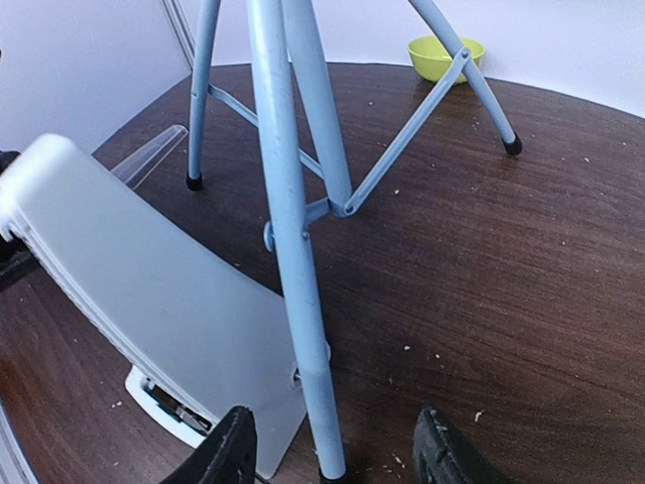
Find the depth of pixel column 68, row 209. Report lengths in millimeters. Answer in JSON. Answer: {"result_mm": 74}
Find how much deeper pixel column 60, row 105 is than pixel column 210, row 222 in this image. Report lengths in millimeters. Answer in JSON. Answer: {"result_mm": 154}
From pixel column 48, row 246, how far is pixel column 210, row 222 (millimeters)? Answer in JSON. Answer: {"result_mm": 272}
